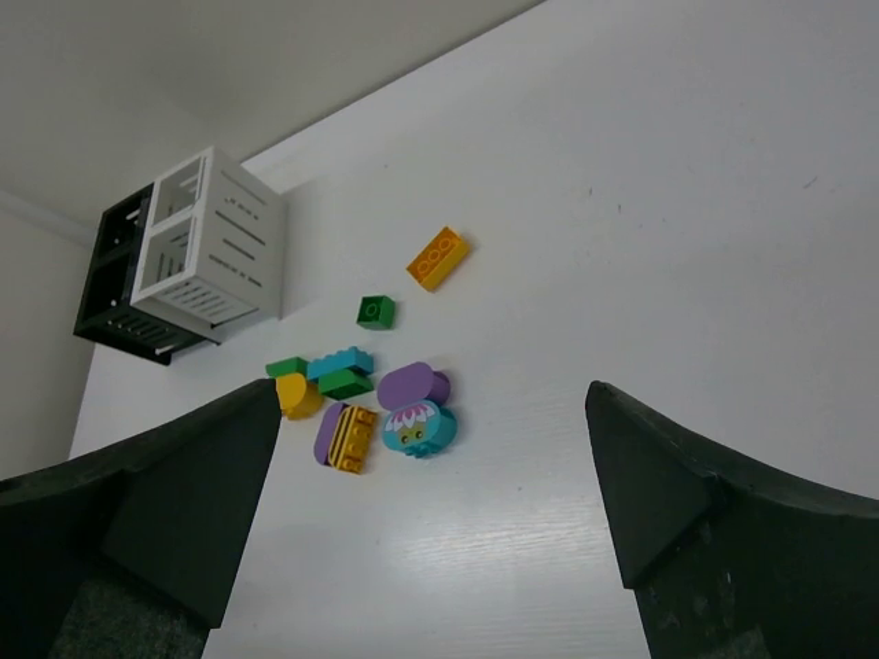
> Check this for me: is the orange brick near column 440, row 257 narrower than 0.017 m? Return a boolean.
False
> Check this for me: is the small green brick near column 374, row 312 narrower than 0.052 m? Return a boolean.
True
